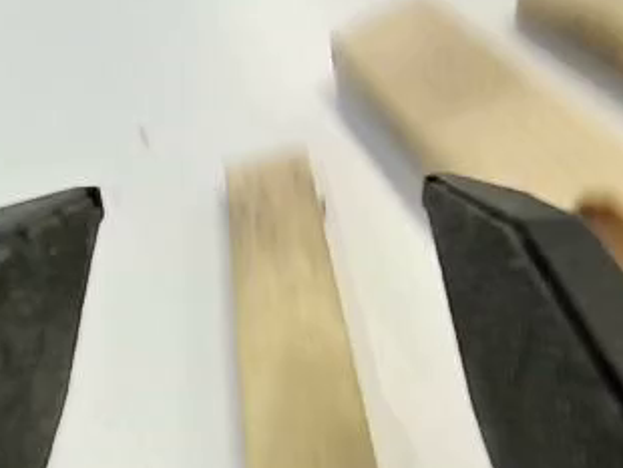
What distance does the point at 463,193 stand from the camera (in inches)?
3.48

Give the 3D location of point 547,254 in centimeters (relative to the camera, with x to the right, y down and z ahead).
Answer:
(2.5, 0.2, 7.0)

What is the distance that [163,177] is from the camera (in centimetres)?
19.2

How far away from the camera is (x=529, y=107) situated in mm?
175

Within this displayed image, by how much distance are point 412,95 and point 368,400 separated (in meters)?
0.09

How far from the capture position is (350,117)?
0.20 meters

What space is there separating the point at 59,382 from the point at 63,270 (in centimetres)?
1.5

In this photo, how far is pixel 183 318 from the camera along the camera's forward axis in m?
0.16

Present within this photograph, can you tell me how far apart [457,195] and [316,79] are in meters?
0.14

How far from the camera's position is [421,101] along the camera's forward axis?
0.593 feet

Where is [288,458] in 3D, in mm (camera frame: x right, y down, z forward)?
(-5, 46, 130)

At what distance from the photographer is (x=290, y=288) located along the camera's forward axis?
6.02 inches

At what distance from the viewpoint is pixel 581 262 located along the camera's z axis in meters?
0.07

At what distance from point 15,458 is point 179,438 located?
7.7 centimetres

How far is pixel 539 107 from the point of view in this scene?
17.4 cm

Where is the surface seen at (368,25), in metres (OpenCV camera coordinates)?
(0.020, -0.072, 0.206)
